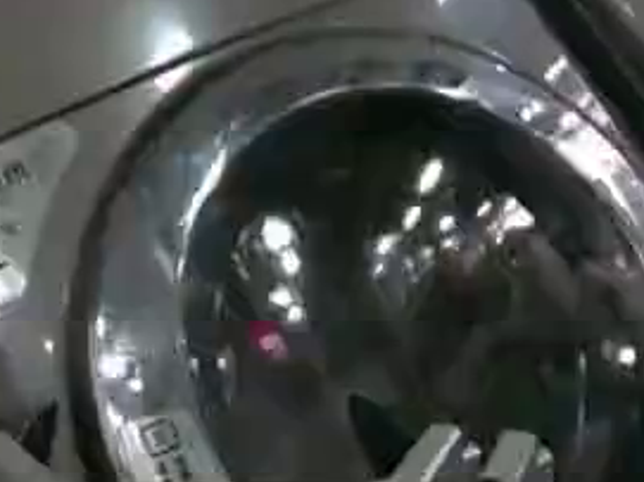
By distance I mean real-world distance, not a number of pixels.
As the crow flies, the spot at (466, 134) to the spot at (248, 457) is 34.1 cm.
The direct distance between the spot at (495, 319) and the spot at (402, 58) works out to 24.4 cm.
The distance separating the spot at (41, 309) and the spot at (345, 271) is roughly 27.0 cm.
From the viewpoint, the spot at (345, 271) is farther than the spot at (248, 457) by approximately 10.1 cm.
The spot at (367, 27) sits 70.5 cm from the camera.
